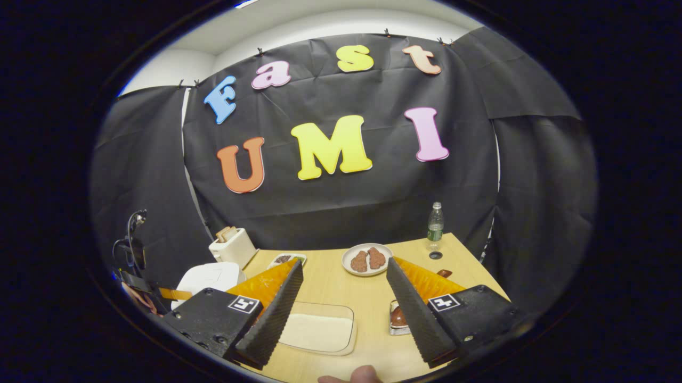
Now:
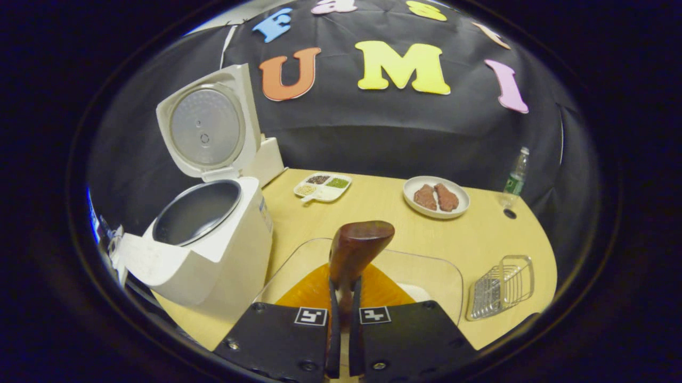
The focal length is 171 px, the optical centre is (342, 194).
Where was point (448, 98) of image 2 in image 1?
[371, 170]
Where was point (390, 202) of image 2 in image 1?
[334, 270]
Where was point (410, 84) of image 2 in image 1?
[338, 168]
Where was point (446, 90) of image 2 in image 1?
[369, 165]
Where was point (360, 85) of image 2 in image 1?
[300, 176]
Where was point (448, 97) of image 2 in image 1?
[372, 170]
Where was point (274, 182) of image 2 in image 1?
[251, 262]
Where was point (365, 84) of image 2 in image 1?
[304, 175]
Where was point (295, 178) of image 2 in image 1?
[266, 260]
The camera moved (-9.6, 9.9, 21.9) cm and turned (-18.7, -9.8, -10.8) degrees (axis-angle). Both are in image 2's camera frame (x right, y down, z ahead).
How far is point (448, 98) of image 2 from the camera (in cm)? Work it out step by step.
Match in image 1: (371, 170)
Lens distortion: too large to triangulate
Depth by eye ~ 45.5 cm
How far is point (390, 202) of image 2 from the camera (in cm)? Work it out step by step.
Match in image 1: (334, 270)
Lens distortion: too large to triangulate
Depth by eye ~ 46.1 cm
